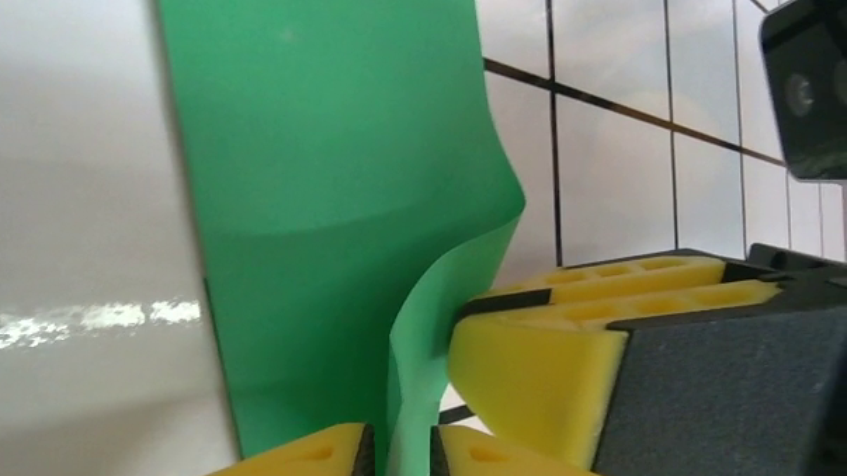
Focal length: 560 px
Q: lateral offset of the green sheet at (358, 195) from the end effector's fingertips. Measure in cm. Roughly is fine. -> 1 cm to the left.
how far is the green sheet at (358, 195) in front of gripper along the direction its pointing
Measure in cm. Roughly is fine. -> 5 cm.
